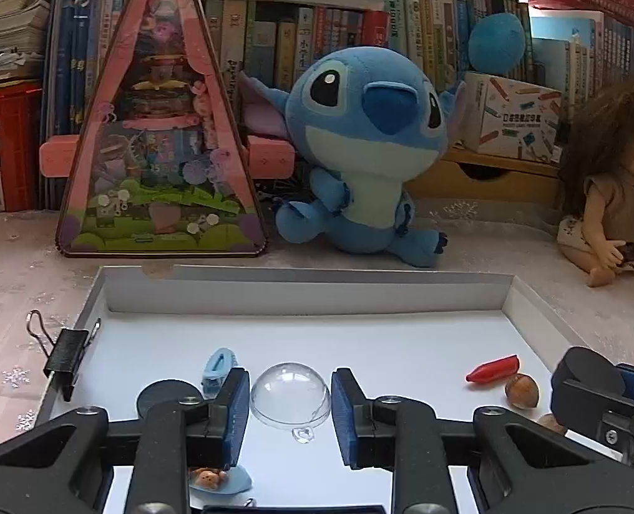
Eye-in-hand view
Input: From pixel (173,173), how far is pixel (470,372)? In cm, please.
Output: About 27.2 centimetres.
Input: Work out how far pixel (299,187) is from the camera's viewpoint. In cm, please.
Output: About 42.4 centimetres.
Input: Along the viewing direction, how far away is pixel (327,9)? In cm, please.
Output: About 45.6 centimetres.
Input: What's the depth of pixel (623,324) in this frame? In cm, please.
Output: About 35.7 centimetres.
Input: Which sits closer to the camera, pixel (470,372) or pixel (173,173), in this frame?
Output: Pixel (470,372).
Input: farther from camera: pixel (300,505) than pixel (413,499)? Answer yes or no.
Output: Yes.
